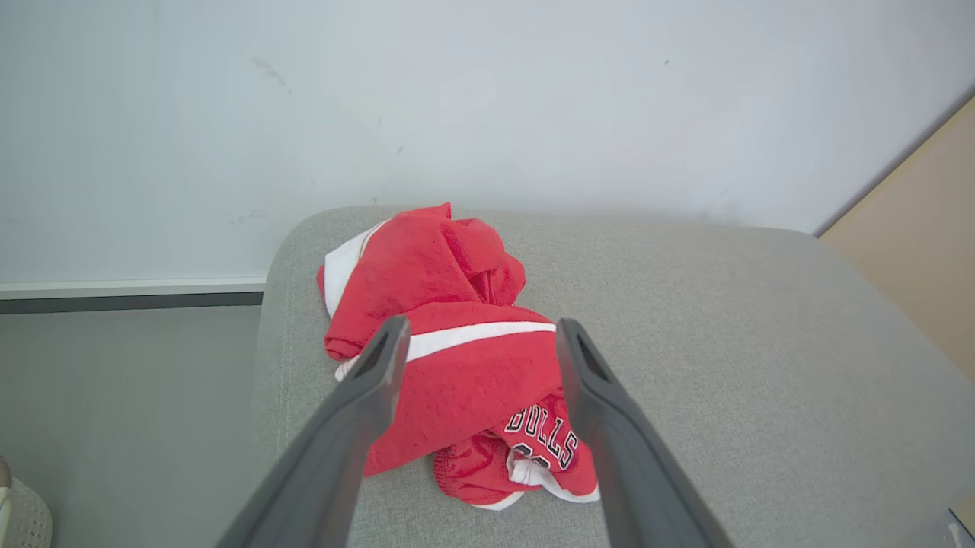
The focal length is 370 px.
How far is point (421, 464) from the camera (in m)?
0.270
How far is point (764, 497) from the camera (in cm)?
30.6
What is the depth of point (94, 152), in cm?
43.9
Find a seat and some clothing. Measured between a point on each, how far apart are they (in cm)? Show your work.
Seat: pixel (724, 342), depth ~ 43.3 cm
Clothing: pixel (457, 364), depth ~ 21.4 cm
Gap across the image ~ 29.9 cm
Depth gap = 43.3 - 21.4 = 21.9 cm
Distance = sqrt(gap across the image**2 + depth gap**2) = sqrt(29.9**2 + 21.9**2) = 37.1 cm
